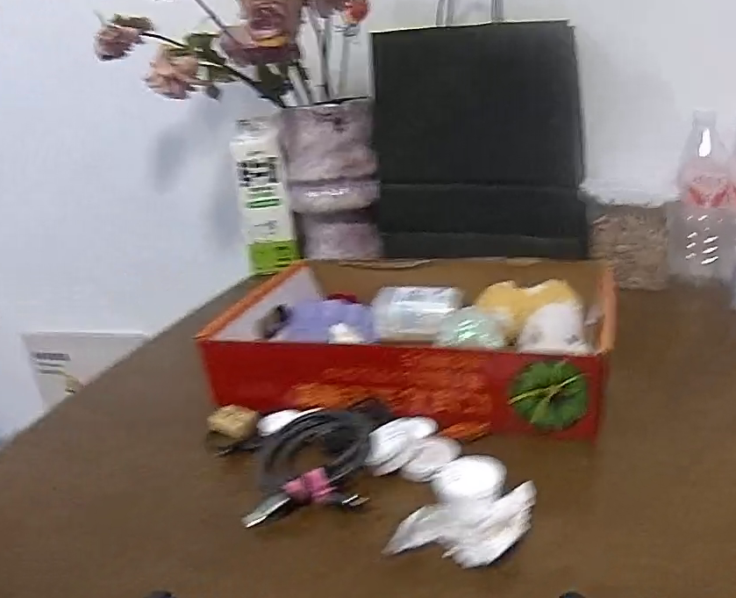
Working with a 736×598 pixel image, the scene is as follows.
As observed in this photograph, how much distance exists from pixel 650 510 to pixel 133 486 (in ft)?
1.24

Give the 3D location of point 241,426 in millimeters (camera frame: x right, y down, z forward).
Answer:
(-102, 101, 513)

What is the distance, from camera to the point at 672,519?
0.36 meters

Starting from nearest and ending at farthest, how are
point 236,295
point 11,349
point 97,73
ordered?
point 236,295
point 97,73
point 11,349

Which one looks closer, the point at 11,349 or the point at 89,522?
the point at 89,522

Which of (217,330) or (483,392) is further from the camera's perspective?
(217,330)

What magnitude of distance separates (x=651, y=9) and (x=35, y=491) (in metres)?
0.86

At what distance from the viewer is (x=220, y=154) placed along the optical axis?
1.06 metres

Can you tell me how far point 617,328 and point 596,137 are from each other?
0.30m

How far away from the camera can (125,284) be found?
4.088 ft

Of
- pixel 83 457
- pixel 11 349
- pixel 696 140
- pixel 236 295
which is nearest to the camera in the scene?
pixel 83 457

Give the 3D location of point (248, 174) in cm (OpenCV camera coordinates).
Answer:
(-16.9, -18.4, 92.6)

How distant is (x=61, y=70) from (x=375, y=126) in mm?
695

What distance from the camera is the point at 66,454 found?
1.741ft

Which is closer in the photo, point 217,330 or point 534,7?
point 217,330

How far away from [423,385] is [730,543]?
24.6cm

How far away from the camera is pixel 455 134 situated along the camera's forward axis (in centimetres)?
78.1

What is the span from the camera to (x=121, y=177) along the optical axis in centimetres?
116.0

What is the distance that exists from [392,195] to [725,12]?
1.647ft

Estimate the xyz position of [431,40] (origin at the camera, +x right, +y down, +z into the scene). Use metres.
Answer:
(0.075, -0.320, 0.755)

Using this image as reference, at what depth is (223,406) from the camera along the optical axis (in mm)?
554

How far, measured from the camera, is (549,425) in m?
0.46

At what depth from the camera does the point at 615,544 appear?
1.145ft
